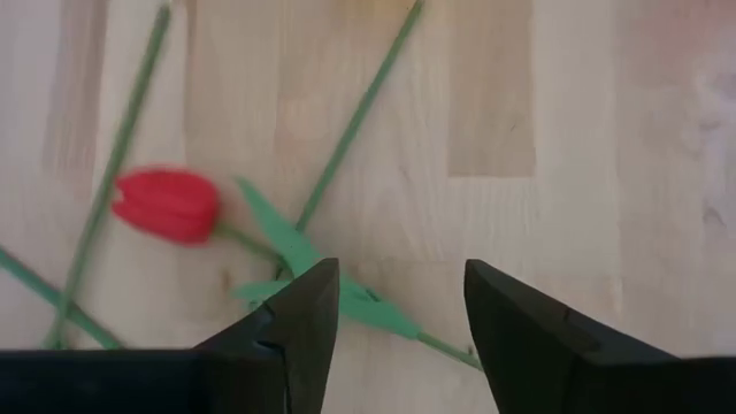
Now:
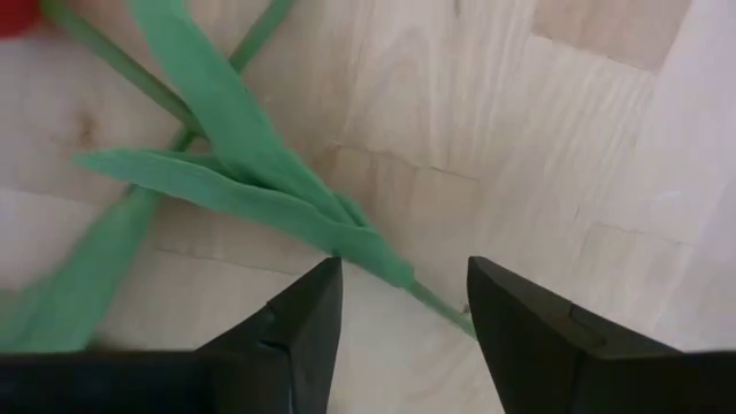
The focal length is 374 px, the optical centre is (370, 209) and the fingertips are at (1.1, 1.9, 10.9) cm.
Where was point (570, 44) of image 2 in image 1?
[473, 176]
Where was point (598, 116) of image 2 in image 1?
[509, 210]
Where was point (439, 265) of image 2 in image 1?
[440, 321]
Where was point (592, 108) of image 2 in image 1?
[503, 206]
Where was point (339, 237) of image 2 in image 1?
[367, 310]
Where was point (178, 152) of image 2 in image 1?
[274, 280]
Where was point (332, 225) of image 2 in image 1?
[362, 304]
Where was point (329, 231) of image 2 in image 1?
[361, 308]
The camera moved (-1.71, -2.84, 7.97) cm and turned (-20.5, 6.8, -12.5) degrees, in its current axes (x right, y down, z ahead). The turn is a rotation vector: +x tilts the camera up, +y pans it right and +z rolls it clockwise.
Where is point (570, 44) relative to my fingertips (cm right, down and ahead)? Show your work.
Match in image 1: (473, 176)
Lens distortion: small
Without the rotation = (473, 176) rotated by (20.5, -6.8, 12.5) degrees = (454, 55)
Disparity in x = 454 - 570 = -116 px
Pixels from centre = 454 - 370 = 84 px
Depth = (focal length · move right - pixels from centre · move ahead) / disparity = (374 · (-1.71) - 84 · 7.97) / (-116) = (-639.54 - 669.48) / (-116) = -1309.02 / (-116) = 11.3 cm
Right of the camera = (x - centre x) · depth / focal length = (570 - 370) · 11.3 / 374 = 6.0 cm
Down from the camera = (y - centre y) · depth / focal length = (44 - 209) · 11.3 / 374 = -5.0 cm
Offset = (right, down, depth) - fingertips = (6.0, -5.0, 11.3) - (1.1, 1.9, 10.9) = (4.9, -6.9, 0.4) cm
Between the fingers? no
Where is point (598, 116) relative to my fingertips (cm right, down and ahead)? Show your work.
Match in image 1: (509, 210)
Lens distortion: small
Without the rotation = (509, 210) rotated by (20.5, -6.8, 12.5) degrees = (477, 101)
Disparity in x = 477 - 598 = -121 px
Pixels from centre = 477 - 370 = 107 px
Depth = (focal length · move right - pixels from centre · move ahead) / disparity = (374 · (-1.71) - 107 · 7.97) / (-121) = (-639.54 - 852.79) / (-121) = -1492.33 / (-121) = 12.3 cm
Right of the camera = (x - centre x) · depth / focal length = (598 - 370) · 12.3 / 374 = 7.5 cm
Down from the camera = (y - centre y) · depth / focal length = (116 - 209) · 12.3 / 374 = -3.1 cm
Offset = (right, down, depth) - fingertips = (7.5, -3.1, 12.3) - (1.1, 1.9, 10.9) = (6.4, -5.0, 1.4) cm
Between the fingers? no
